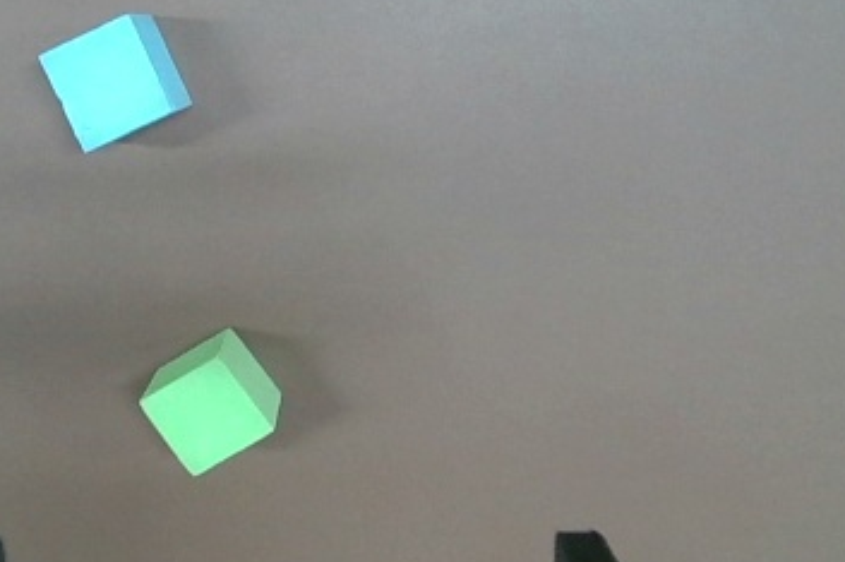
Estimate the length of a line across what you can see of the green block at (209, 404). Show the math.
Physical size: about 7.5 cm
Edges: (163, 435), (263, 369)
Size in pixels = sqrt((263 - 163)^2 + (435 - 369)^2) = 120 px
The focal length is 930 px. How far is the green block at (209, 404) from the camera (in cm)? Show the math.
Distance = focal length * physical size / size in pixels = 930 * 7.5 / 120 = 58.1 cm
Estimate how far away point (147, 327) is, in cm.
61.7
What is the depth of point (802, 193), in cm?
59.0
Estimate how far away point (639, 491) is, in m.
0.631
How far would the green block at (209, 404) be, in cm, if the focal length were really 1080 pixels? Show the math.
Distance = focal length * physical size / size in pixels = 1080 * 7.5 / 120 = 67.5 cm
